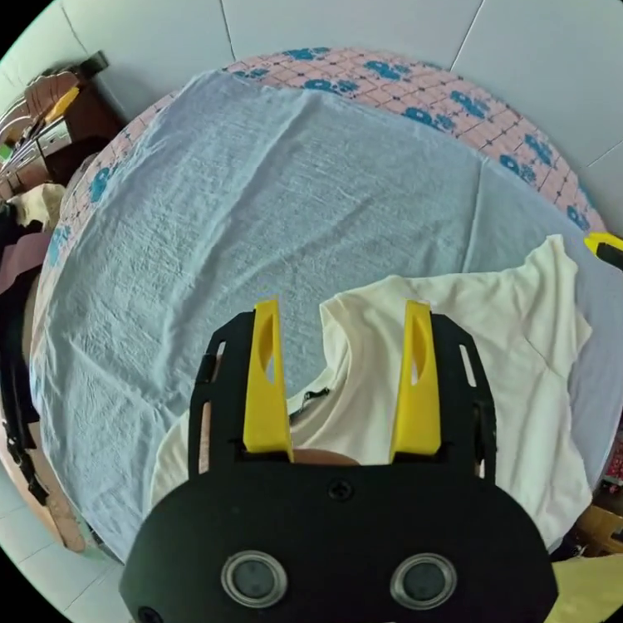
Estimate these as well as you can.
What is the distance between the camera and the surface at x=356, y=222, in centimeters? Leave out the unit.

34.6

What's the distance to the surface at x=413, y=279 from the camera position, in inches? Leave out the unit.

12.7

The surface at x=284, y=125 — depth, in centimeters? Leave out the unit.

37.9

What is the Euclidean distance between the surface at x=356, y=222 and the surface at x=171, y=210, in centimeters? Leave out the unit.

32.8

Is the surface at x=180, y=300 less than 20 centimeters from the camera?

no

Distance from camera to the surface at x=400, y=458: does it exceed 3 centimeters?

yes

